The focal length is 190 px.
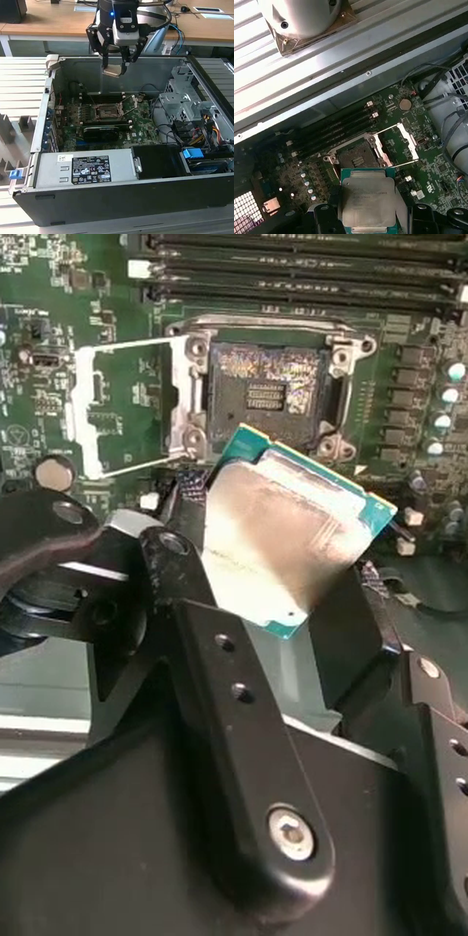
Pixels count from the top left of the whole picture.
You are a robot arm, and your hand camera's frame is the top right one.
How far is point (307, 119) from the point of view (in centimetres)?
31.2

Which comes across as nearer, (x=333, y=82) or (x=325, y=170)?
(x=333, y=82)

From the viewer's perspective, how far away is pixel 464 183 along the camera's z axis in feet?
1.044

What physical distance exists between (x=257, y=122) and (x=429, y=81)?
0.940 feet

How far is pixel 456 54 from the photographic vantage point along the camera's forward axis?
1.036 feet

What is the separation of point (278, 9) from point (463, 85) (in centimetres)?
31.6

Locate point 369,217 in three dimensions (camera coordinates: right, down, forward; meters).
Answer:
(0.014, 0.079, 0.150)

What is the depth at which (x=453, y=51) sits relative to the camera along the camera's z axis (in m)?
0.308

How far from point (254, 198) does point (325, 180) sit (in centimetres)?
11.0

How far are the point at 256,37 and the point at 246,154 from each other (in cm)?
23.7

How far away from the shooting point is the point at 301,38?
1.195 feet

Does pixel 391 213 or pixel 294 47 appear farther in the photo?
pixel 294 47

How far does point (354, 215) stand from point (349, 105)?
0.670 ft

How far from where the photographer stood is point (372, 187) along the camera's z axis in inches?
6.13

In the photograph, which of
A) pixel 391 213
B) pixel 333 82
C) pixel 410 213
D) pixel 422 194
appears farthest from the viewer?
pixel 422 194

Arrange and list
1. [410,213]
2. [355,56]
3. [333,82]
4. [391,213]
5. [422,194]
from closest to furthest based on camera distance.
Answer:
[410,213]
[391,213]
[333,82]
[422,194]
[355,56]

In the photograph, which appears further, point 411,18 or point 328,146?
point 411,18

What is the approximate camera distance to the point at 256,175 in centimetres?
30.8

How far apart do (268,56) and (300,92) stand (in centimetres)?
23.8

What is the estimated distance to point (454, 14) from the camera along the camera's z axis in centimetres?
34.6

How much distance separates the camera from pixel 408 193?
13.6cm

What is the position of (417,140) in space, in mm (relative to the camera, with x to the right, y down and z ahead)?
(111, 40, 322)

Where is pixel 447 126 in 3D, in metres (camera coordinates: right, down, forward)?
(0.170, 0.017, 0.334)
